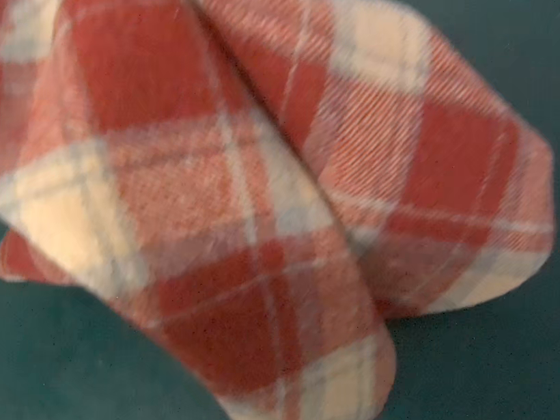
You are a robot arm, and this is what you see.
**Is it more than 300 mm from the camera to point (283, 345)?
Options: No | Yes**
No

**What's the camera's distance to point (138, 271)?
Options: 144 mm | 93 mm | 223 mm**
144 mm

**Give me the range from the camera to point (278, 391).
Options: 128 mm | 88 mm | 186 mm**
186 mm

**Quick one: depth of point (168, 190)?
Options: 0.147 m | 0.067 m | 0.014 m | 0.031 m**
0.147 m

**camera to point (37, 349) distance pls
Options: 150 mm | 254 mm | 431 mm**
254 mm

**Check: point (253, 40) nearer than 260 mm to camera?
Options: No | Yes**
Yes

